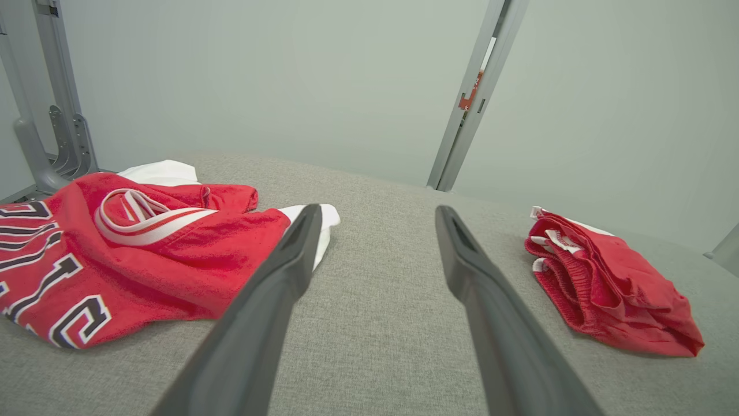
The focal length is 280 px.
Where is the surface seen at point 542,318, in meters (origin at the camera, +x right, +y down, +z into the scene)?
(0.168, 0.116, 0.270)

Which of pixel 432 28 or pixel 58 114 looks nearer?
pixel 432 28

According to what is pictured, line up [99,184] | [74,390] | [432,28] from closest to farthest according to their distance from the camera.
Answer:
[74,390] < [99,184] < [432,28]

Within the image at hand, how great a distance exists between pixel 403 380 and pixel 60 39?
40.89 inches

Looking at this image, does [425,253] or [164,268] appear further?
[425,253]

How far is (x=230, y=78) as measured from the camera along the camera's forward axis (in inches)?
27.19

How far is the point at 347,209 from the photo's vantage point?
36.3 centimetres

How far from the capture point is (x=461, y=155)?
2.540ft

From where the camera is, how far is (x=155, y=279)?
0.182 metres

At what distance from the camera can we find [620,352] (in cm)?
25.4

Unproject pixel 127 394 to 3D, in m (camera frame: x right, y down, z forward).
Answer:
(-0.144, 0.117, 0.159)

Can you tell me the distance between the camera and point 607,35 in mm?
617

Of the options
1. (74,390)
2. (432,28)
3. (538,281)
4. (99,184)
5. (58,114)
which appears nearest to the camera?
(74,390)

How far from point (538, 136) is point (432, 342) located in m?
0.700

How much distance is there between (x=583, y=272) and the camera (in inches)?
10.29

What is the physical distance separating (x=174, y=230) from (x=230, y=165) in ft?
0.802

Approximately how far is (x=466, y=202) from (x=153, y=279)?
425 millimetres

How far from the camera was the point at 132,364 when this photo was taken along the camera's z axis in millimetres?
172

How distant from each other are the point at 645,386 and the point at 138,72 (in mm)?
1056

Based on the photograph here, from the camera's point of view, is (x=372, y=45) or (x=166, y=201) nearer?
(x=166, y=201)

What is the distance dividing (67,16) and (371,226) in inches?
35.79

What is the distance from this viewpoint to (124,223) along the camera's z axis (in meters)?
0.195

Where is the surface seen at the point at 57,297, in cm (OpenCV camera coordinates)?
(-19.4, 6.2, 16.4)
